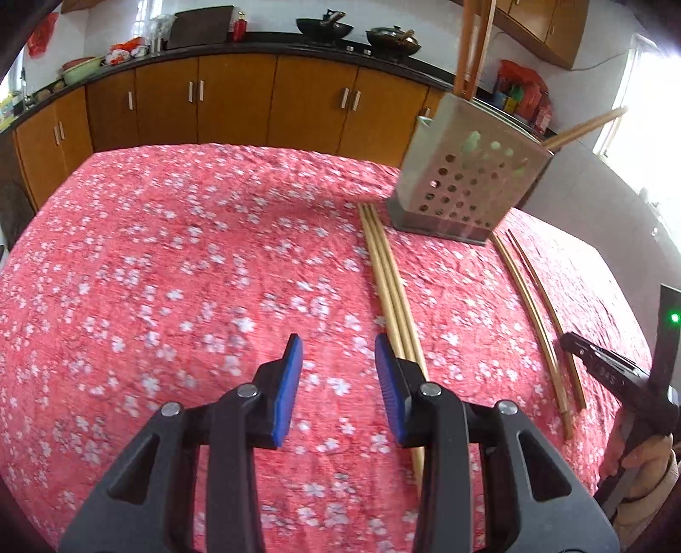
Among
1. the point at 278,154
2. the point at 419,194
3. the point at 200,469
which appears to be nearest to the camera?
the point at 200,469

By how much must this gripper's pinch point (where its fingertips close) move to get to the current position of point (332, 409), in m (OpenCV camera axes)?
(-0.004, 0.039, 0.003)

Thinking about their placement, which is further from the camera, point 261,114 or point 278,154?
point 261,114

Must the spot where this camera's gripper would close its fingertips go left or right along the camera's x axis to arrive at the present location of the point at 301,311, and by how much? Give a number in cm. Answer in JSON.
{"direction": "left", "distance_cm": 2.4}

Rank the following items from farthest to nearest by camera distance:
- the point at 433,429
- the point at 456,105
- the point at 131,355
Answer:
the point at 456,105, the point at 131,355, the point at 433,429

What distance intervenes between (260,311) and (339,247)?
8.8 cm

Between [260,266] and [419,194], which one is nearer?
[260,266]

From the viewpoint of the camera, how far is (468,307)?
0.676 ft

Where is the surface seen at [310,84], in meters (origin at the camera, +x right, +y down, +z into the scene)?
(-0.135, -0.897, 0.971)

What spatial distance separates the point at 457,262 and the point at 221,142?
133.5 centimetres

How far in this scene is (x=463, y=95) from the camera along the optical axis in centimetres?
14.3

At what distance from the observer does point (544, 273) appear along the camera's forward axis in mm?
287

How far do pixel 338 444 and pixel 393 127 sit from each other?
141.2cm

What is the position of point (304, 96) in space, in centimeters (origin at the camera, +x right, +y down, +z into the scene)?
(-16.6, -85.8, 101.8)

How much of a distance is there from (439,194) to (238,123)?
123.7cm

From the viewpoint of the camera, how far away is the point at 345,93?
1026 millimetres

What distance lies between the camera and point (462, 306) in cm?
20.5

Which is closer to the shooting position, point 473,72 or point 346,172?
point 473,72

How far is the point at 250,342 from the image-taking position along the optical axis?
14.7 cm

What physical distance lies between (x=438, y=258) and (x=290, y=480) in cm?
22.0

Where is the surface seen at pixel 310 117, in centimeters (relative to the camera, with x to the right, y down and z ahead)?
(-14.2, -78.8, 110.7)

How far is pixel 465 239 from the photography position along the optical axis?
0.880ft

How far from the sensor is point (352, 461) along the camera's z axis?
0.378 ft

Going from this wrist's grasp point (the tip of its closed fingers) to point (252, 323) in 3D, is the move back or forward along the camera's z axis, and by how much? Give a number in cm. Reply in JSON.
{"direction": "forward", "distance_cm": 2.5}

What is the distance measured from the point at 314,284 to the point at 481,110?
0.616 ft

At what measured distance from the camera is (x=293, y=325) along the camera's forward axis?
0.163 metres

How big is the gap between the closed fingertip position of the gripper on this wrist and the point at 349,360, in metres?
0.030
